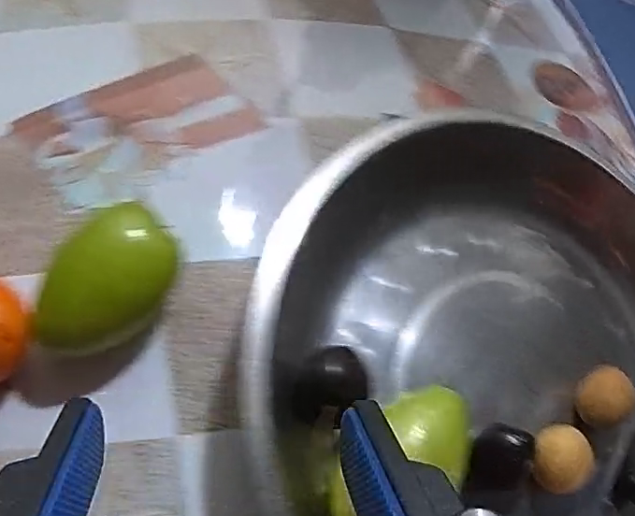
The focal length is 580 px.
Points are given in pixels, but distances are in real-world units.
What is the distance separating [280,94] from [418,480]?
0.637 ft

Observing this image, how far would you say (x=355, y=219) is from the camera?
0.21 metres

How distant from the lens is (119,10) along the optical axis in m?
0.24

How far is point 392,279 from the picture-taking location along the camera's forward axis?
0.746 feet

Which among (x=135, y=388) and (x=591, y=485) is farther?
(x=591, y=485)

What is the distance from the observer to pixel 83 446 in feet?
0.31

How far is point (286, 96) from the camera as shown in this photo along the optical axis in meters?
0.25

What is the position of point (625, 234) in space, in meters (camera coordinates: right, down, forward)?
(0.154, -0.012, 0.257)

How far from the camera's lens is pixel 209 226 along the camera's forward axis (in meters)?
0.21

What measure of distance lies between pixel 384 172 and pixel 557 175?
3.75 inches

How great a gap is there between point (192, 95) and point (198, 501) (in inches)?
6.43

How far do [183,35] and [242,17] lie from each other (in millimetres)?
33

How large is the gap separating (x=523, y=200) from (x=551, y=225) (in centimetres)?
2.0

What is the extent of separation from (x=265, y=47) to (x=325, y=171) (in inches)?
3.72

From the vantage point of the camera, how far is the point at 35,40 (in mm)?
226

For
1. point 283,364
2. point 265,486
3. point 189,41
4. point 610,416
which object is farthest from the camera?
point 189,41

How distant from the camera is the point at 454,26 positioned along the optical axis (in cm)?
31.2

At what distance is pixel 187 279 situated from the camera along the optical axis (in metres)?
0.20

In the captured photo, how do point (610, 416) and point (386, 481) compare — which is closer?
point (386, 481)

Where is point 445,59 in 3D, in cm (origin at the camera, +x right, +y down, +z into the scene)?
(7.2, -10.6, 29.4)

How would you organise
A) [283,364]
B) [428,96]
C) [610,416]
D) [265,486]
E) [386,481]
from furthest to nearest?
1. [428,96]
2. [610,416]
3. [283,364]
4. [265,486]
5. [386,481]

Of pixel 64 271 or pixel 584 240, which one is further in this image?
pixel 584 240

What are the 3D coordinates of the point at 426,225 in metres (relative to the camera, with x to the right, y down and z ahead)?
(0.047, -0.014, 0.242)
